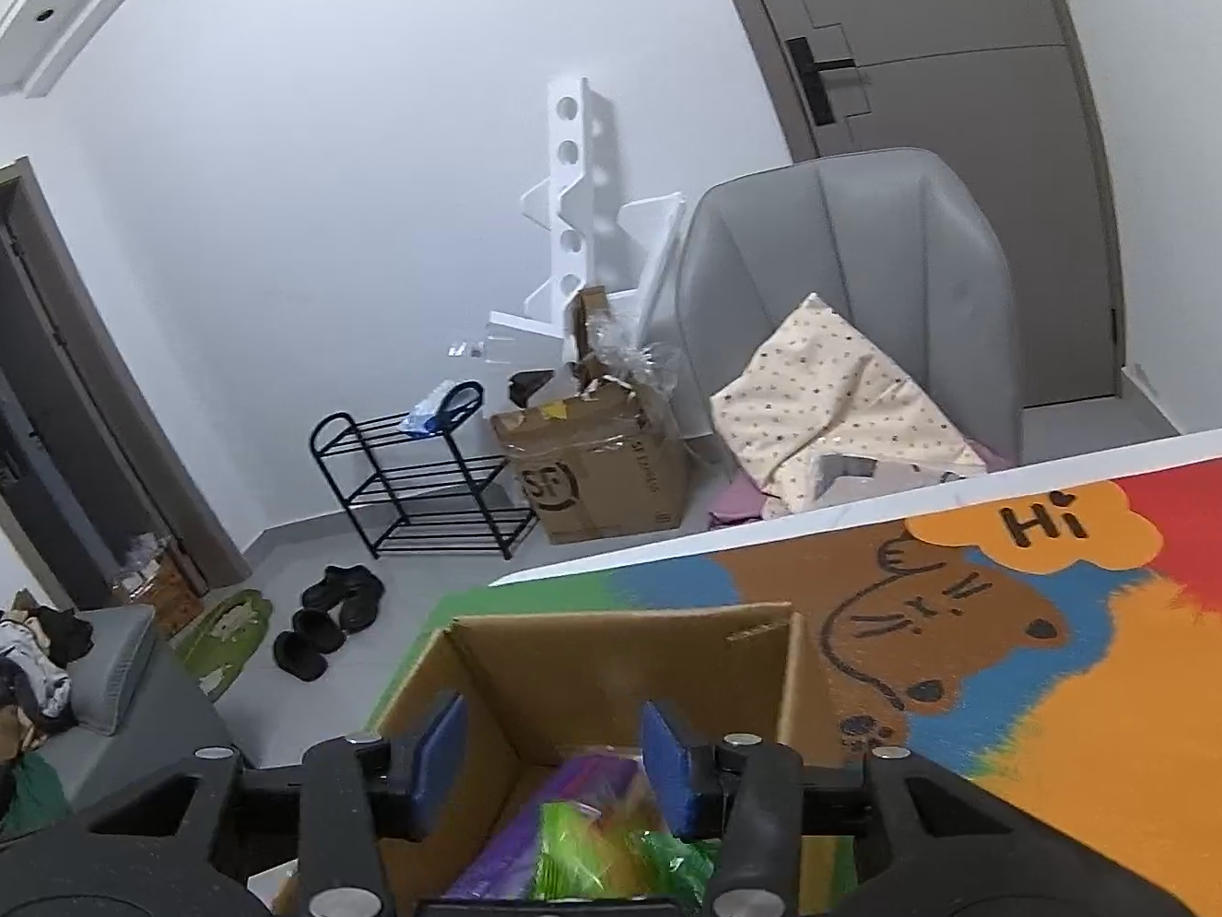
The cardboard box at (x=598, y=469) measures 44 cm across.
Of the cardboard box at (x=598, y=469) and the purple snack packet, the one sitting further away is the cardboard box.
